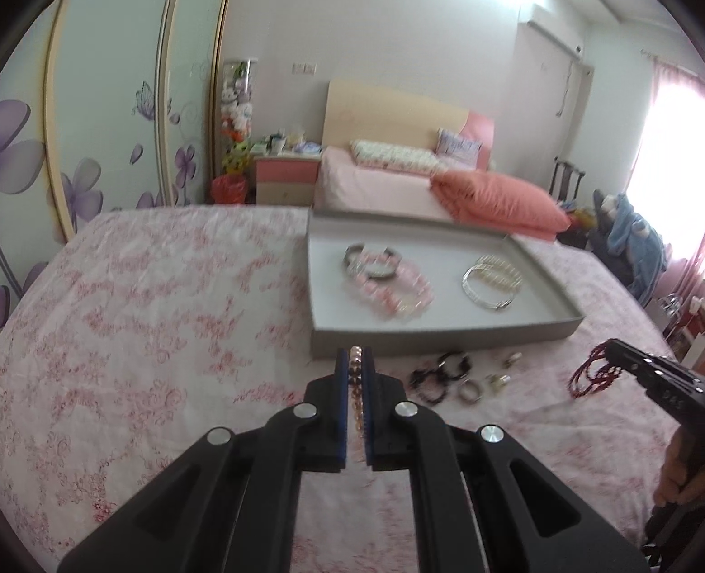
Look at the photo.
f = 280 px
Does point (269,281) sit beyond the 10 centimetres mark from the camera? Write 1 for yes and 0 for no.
1
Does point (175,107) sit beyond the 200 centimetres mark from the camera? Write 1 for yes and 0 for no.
0
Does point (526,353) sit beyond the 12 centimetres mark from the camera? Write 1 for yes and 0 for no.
1
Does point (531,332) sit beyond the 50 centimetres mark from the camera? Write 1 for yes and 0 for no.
0
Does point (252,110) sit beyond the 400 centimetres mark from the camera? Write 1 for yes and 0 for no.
0
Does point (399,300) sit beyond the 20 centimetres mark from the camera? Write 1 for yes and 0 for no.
1
